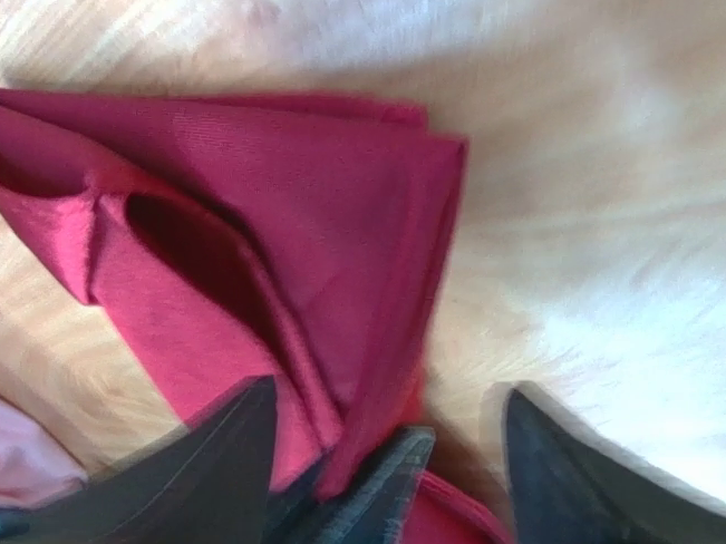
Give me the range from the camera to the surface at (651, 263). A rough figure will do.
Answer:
142 millimeters
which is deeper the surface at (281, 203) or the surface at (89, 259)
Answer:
the surface at (89, 259)
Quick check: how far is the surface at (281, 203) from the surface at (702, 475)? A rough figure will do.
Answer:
125 millimeters
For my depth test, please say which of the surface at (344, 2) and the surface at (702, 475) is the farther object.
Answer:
the surface at (702, 475)
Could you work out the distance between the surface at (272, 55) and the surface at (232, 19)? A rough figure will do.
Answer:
11 millimeters
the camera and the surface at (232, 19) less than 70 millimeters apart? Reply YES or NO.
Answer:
NO
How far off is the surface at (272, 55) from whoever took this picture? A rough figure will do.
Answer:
156 millimeters
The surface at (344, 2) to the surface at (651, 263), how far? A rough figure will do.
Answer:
79 millimeters
